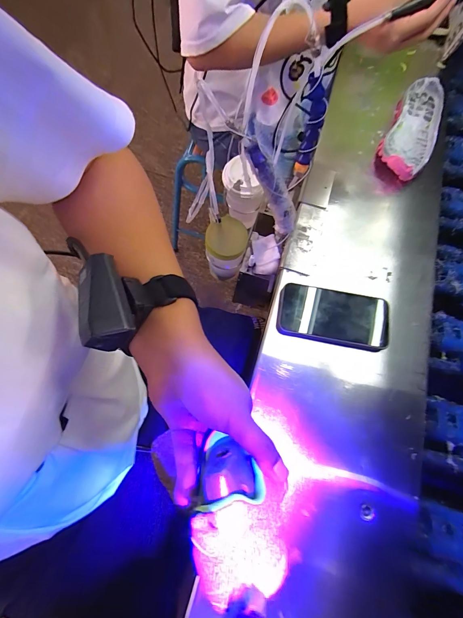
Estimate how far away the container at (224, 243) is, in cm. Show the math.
Edge pixels: (227, 214), (227, 279)
True size across the view ≈ 12.4 cm
Size in pixels = 279 - 214 = 65 px
Focal length ≈ 300 px
Depth = focal length · true size / size in pixels = 300 · 12.4 / 65 = 57.2 cm
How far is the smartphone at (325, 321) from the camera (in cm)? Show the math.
Edge pixels: (278, 308), (388, 327)
True size across the view ≈ 16.6 cm
Size in pixels = √((388 - 278)² + (327 - 308)²) = 112 px
Depth = focal length · true size / size in pixels = 300 · 16.6 / 112 = 44.5 cm
